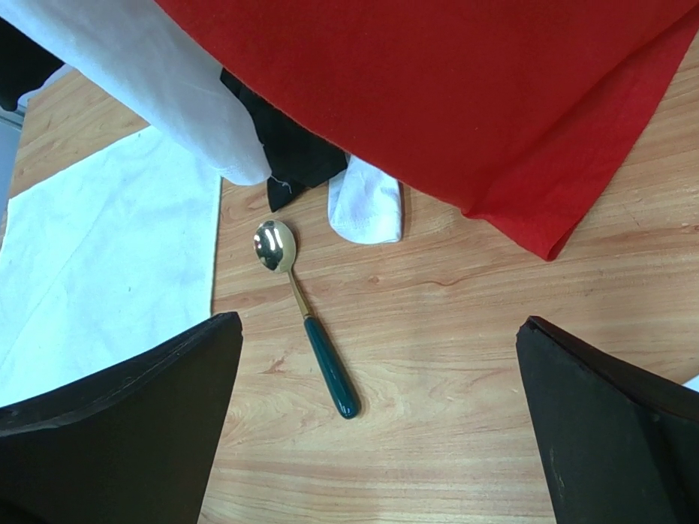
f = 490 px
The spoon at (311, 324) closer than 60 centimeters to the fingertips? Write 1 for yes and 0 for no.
1
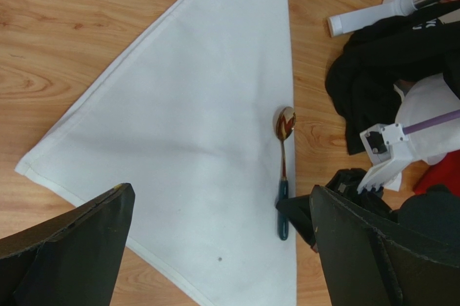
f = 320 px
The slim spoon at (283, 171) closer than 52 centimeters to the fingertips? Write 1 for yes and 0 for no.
1
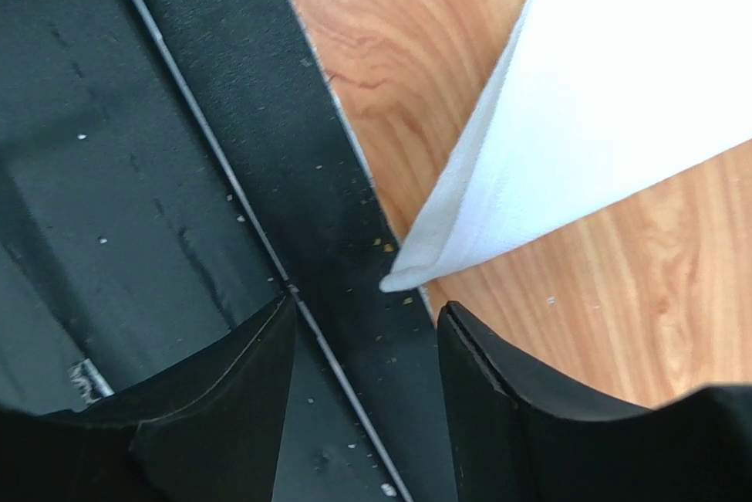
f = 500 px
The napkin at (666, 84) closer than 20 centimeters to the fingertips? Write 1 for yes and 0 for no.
1
